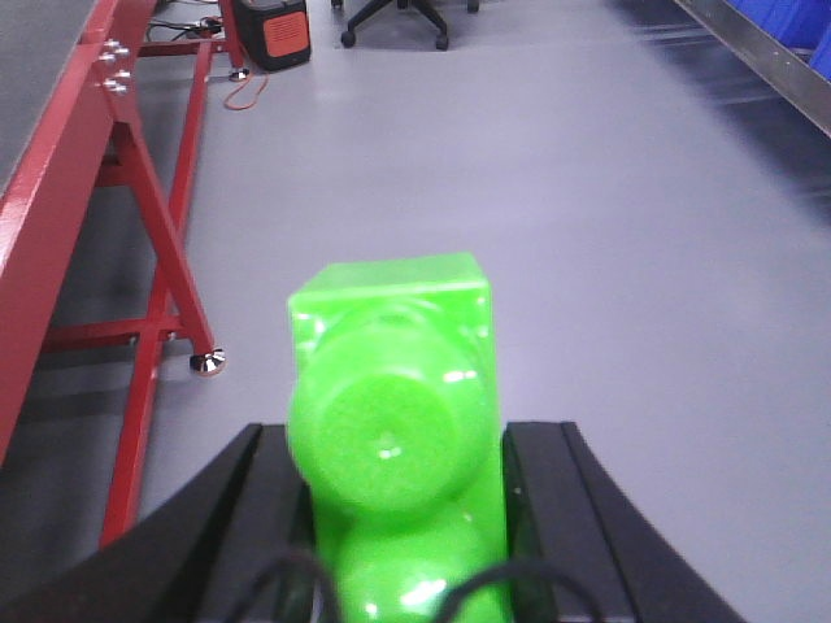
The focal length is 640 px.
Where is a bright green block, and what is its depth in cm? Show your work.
Pixel: (394, 418)
Opposite edges: (290, 449), (499, 433)
Size in pixels = sqrt((499 - 290)^2 + (449 - 433)^2) = 210 px
Real size ≈ 3.1 cm
Distance = focal length * real size / size in pixels = 640 * 3.1 / 210 = 9.4 cm
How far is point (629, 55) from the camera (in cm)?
255.9
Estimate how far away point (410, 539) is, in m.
0.10
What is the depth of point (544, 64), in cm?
252.2
